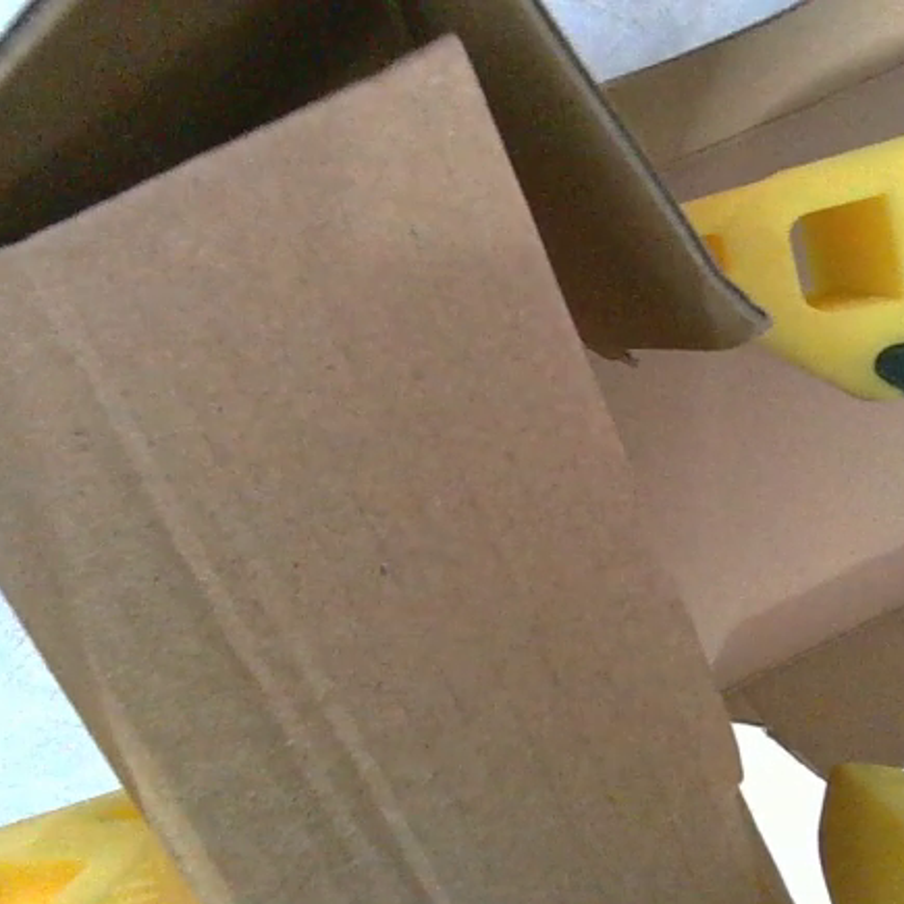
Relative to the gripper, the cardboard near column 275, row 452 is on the left.
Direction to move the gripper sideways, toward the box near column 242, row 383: left.
